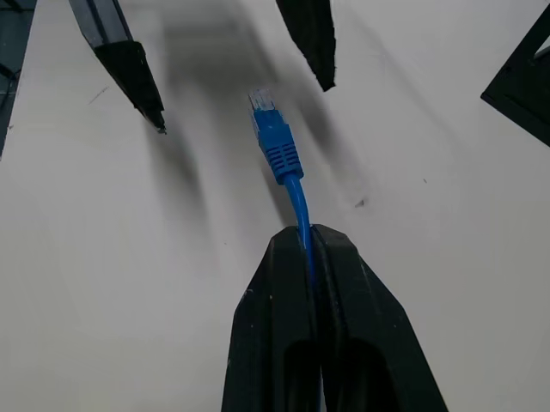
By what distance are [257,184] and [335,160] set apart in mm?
44

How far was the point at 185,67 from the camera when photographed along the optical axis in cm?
20.0

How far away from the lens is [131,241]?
0.145 m

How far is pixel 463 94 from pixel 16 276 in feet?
0.840

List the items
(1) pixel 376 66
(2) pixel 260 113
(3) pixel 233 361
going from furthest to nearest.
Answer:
(1) pixel 376 66, (2) pixel 260 113, (3) pixel 233 361

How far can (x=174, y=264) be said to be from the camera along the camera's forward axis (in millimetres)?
142

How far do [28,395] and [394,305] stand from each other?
12.7 cm

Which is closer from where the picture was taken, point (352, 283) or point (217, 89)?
point (352, 283)

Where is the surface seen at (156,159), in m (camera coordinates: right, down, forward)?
(-0.056, -0.023, 0.167)

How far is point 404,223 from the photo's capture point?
0.161 metres

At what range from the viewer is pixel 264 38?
8.60 inches

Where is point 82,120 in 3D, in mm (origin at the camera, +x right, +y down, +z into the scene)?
(-99, -45, 176)

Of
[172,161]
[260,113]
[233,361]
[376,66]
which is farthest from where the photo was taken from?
[376,66]

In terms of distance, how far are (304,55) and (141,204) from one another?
0.099 metres

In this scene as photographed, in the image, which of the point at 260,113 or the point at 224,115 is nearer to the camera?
the point at 260,113

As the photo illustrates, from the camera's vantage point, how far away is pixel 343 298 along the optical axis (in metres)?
0.065

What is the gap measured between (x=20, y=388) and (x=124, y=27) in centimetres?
13.3

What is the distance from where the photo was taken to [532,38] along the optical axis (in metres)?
0.175

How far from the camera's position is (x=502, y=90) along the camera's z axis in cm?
19.5

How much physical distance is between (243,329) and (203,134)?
13.3 cm

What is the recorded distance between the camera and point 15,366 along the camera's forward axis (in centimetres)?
12.0

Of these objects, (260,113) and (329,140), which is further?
(329,140)

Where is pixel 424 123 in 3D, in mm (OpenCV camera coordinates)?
(89, -48, 195)
